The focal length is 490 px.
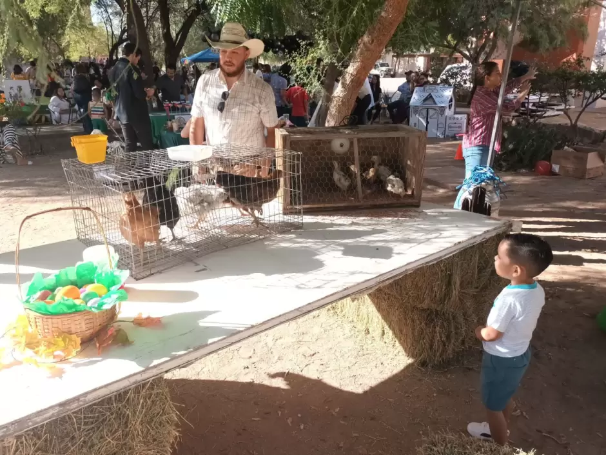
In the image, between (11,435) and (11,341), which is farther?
(11,341)

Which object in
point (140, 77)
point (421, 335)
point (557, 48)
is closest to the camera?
point (421, 335)

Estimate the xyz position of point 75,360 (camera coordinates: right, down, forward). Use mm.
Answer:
(-636, 371, 1370)

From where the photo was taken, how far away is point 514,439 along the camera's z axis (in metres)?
2.35

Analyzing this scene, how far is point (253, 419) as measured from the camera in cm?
258

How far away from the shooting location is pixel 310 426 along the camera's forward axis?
2.52 metres

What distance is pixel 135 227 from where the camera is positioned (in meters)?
1.89

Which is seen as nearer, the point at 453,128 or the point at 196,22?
the point at 453,128

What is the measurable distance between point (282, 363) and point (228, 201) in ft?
4.07

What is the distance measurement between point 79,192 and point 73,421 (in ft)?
3.94

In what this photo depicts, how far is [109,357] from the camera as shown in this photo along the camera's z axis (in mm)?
1390

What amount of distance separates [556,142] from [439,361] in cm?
579

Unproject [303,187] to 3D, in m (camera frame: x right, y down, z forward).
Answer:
(0.00, -0.24, 2.95)

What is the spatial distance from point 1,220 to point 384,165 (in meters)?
4.41

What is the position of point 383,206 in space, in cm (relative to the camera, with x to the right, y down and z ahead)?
(47, -12, 284)

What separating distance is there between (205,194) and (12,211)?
4.39 metres

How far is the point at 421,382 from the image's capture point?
285cm

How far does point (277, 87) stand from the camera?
1049cm

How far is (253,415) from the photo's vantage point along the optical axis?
2607 mm

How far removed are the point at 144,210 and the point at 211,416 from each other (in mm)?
1268

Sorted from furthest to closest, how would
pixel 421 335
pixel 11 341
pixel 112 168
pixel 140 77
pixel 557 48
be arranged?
pixel 557 48, pixel 140 77, pixel 421 335, pixel 112 168, pixel 11 341

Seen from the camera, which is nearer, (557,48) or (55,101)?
(55,101)

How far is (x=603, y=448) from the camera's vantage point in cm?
227
